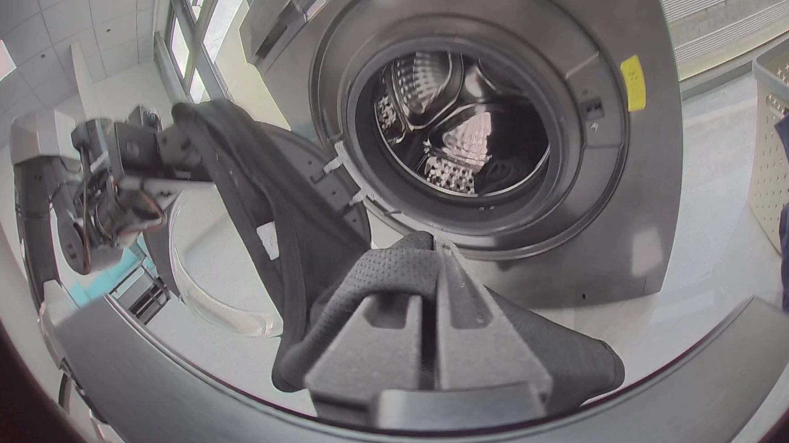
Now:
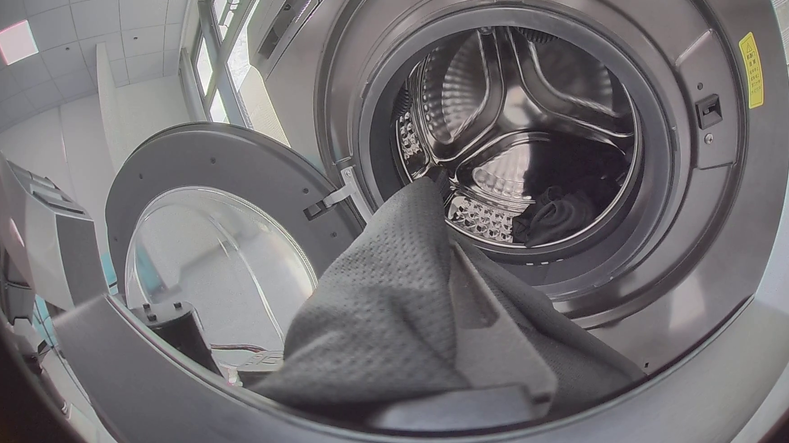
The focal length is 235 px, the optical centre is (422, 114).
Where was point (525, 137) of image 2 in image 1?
[484, 108]
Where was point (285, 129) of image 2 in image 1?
[285, 116]
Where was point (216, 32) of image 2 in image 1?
[189, 12]
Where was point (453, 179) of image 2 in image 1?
[427, 142]
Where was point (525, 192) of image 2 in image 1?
[488, 152]
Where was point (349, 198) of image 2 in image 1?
[342, 165]
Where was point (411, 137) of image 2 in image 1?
[389, 109]
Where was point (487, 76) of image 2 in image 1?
[450, 60]
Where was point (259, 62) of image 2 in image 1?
[257, 61]
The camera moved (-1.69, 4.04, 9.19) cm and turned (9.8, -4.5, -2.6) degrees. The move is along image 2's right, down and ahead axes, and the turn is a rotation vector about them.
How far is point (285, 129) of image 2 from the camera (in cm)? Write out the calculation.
Same point in image 1: (285, 116)
Lens distortion: too large to triangulate
Depth ~ 34.6 cm
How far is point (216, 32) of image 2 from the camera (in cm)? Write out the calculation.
Same point in image 1: (189, 12)
Lens distortion: too large to triangulate
Depth ~ 211.4 cm
